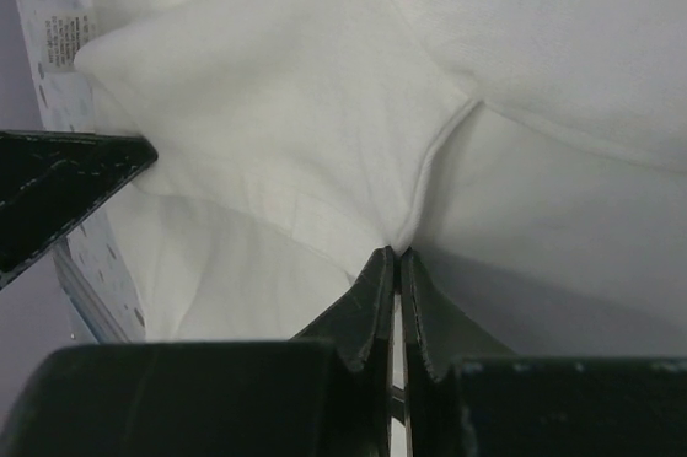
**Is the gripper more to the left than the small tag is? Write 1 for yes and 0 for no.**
0

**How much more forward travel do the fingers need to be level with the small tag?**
11.8 cm forward.

